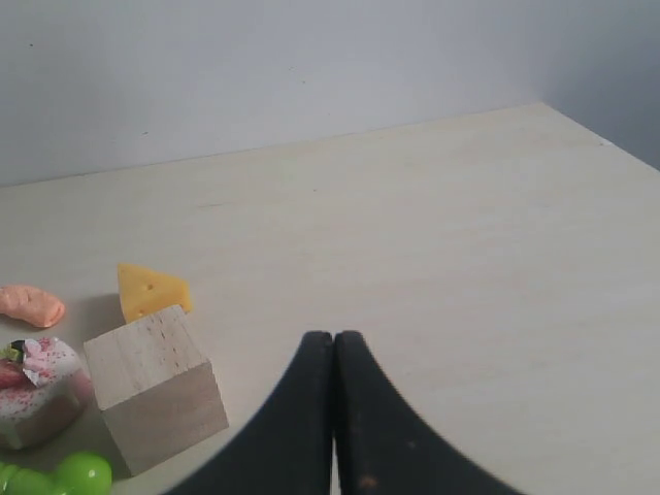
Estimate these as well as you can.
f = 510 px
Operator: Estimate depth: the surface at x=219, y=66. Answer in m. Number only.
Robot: 0.616
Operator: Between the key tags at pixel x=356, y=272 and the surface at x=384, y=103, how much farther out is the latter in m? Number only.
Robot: Key tags not found.
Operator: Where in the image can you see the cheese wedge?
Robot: x=151, y=292
